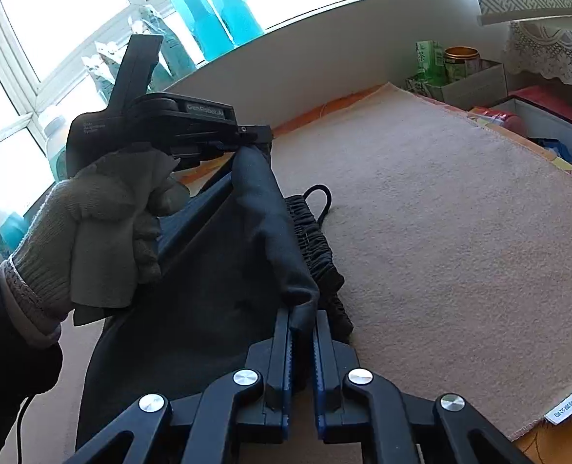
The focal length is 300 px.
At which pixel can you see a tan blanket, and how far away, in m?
[465,237], 0.192 m

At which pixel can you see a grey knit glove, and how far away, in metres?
(100,232), 0.168 metres

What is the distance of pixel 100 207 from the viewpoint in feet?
0.545

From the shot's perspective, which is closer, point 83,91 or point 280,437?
point 280,437

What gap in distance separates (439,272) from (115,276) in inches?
8.35

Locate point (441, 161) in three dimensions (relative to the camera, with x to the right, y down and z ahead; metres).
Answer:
(0.156, -0.073, 0.270)

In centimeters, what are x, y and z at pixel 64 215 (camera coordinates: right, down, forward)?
(-13.9, -1.2, 15.2)

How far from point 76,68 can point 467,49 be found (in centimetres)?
145.6

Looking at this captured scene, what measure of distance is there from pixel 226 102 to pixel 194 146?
34.9 centimetres

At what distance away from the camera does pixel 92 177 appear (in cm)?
16.3

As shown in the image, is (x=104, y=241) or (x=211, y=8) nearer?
(x=104, y=241)

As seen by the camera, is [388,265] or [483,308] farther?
[388,265]

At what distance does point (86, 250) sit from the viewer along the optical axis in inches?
6.32

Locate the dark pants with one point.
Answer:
(217,295)

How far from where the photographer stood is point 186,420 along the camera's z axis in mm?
62

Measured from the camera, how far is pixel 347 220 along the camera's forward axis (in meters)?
0.265

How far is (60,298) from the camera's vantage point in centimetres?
14.6

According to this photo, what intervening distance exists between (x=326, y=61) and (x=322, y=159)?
0.280m

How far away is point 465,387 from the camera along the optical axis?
11.8cm

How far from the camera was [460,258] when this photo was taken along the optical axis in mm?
181
